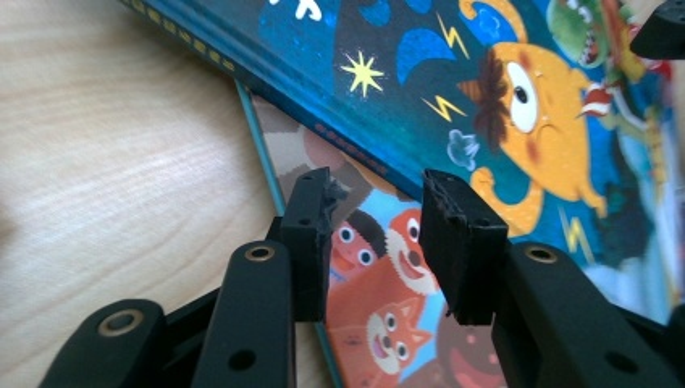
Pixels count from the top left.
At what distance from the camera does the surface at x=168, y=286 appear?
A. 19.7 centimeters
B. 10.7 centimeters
B. 10.7 centimeters
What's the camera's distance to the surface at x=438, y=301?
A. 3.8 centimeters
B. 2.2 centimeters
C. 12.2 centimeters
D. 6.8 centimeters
C. 12.2 centimeters
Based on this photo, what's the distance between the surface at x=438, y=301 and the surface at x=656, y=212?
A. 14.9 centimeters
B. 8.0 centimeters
A. 14.9 centimeters
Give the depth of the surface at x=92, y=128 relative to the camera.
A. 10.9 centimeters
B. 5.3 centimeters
A. 10.9 centimeters
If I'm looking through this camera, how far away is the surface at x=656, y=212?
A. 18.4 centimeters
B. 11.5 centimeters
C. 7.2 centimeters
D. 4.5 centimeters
A. 18.4 centimeters
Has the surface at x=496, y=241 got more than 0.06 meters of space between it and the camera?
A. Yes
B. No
A. Yes
